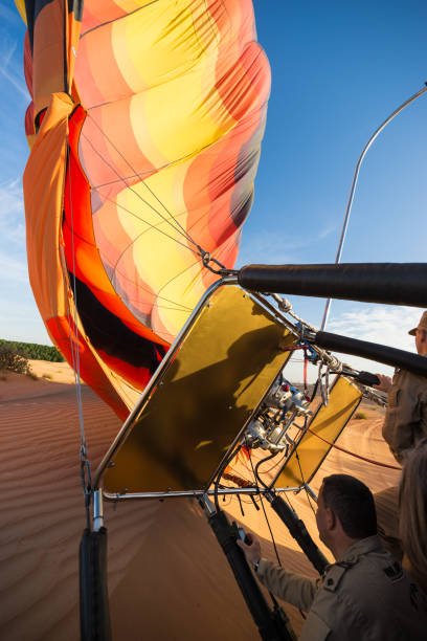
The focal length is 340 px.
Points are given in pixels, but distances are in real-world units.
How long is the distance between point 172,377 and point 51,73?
4160mm

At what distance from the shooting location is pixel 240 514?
4238mm

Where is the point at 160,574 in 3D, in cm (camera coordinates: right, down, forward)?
(-41, 198, 262)

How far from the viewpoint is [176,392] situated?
2.35 metres

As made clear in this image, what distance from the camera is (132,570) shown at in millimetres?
2592

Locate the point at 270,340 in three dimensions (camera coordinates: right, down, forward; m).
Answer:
(0.45, 0.16, 2.64)

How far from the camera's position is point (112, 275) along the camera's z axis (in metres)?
7.09

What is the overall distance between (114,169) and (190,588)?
6717 mm

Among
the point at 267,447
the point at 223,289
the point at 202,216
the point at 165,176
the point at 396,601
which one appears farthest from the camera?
the point at 202,216

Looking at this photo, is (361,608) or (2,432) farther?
(2,432)

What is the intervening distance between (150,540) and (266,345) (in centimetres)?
209

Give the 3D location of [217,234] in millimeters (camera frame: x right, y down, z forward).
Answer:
(116, -2746, 10680)

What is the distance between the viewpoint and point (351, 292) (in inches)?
41.1

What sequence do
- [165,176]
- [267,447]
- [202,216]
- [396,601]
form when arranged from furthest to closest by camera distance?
[202,216] > [165,176] > [267,447] > [396,601]

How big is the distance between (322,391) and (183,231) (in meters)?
7.02

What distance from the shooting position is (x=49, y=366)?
21688mm

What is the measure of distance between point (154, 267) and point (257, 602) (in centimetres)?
756

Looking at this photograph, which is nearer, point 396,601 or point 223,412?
point 396,601

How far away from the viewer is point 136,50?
22.5 feet

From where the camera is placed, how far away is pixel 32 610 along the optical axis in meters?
2.13

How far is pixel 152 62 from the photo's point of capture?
7203 mm

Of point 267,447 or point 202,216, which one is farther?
point 202,216

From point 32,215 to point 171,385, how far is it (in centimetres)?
342
